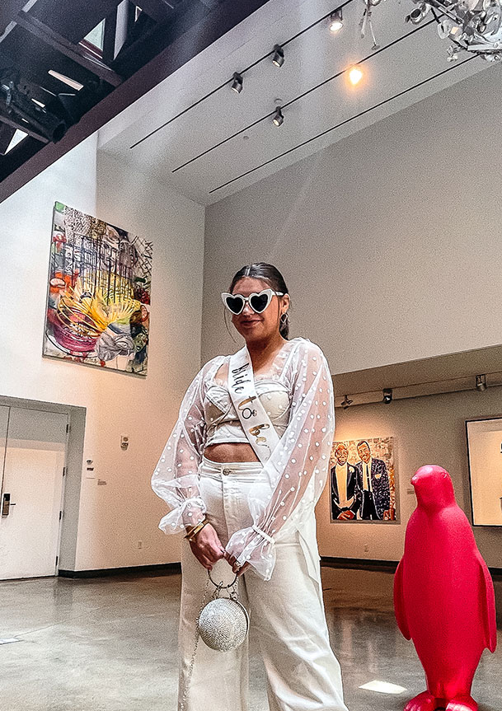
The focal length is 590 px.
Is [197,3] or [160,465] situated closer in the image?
[160,465]

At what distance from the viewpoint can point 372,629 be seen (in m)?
4.50

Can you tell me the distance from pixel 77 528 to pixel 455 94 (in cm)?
741

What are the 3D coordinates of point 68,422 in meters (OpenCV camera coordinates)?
(-2.53, 0.99, 8.25)

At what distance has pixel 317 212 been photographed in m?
8.86

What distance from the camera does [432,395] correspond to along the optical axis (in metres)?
9.29

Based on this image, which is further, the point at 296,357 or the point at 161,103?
the point at 161,103

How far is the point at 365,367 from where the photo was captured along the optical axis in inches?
305

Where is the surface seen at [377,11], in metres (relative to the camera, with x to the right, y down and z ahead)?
(1.39, -3.67, 6.74)

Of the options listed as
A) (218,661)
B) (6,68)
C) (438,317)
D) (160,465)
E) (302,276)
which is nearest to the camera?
(218,661)

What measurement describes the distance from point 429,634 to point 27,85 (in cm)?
519

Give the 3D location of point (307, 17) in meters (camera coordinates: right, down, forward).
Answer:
(0.64, -3.59, 6.73)

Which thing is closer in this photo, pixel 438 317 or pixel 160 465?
pixel 160 465

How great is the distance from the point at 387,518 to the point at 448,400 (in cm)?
215

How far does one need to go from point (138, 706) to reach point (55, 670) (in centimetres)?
89

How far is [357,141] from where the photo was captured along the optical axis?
8626mm

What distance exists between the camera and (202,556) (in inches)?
48.9

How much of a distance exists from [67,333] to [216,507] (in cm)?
704

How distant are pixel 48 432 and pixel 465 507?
6.19m

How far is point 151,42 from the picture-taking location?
4.41 m

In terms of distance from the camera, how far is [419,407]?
939 cm

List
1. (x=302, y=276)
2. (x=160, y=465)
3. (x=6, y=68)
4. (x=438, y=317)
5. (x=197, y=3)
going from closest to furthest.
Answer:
(x=160, y=465)
(x=197, y=3)
(x=6, y=68)
(x=438, y=317)
(x=302, y=276)

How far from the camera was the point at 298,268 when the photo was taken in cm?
894
